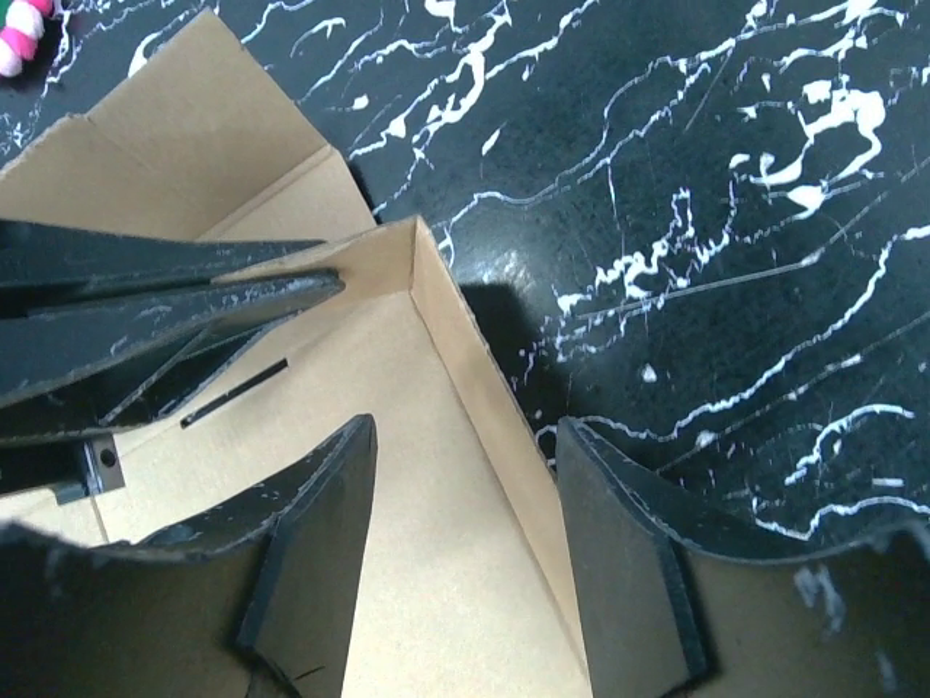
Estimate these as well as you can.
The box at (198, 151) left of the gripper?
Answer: Yes.
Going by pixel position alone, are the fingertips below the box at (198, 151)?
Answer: Yes.
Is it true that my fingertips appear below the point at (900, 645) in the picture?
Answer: No.
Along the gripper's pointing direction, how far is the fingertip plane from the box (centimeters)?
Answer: 11.3 cm.
